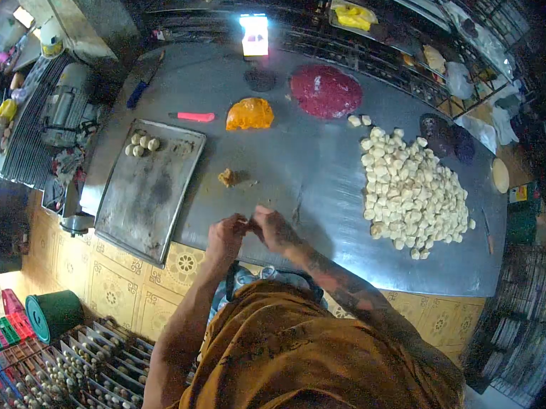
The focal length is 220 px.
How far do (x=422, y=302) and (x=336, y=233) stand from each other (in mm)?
1363

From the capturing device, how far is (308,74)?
633 millimetres

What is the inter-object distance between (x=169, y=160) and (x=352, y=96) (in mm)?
651

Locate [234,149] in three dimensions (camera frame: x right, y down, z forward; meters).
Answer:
(-0.119, -0.173, 0.662)

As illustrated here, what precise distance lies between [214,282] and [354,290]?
296 mm

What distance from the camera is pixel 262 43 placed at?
48.7 centimetres

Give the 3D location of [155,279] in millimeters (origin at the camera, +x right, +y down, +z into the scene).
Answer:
(-816, 529, 1312)

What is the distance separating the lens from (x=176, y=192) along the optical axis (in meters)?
0.628

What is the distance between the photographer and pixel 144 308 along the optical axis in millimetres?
1266

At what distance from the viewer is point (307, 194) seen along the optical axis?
0.658 m

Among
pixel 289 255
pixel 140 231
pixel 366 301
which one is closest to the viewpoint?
pixel 366 301

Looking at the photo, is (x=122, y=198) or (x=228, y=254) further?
(x=122, y=198)

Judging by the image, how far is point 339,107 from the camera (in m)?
0.647

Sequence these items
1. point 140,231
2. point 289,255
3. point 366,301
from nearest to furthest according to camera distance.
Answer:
point 366,301 → point 289,255 → point 140,231

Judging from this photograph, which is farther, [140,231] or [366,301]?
[140,231]

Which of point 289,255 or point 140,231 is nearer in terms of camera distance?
point 289,255

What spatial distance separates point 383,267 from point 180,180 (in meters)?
0.711

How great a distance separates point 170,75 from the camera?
25.55 inches

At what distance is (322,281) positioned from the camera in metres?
0.443

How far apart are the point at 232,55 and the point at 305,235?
2.294ft

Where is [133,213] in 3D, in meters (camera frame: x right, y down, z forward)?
(-0.457, 0.027, 0.612)

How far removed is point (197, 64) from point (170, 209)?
54.5 cm

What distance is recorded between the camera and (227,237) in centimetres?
45.7
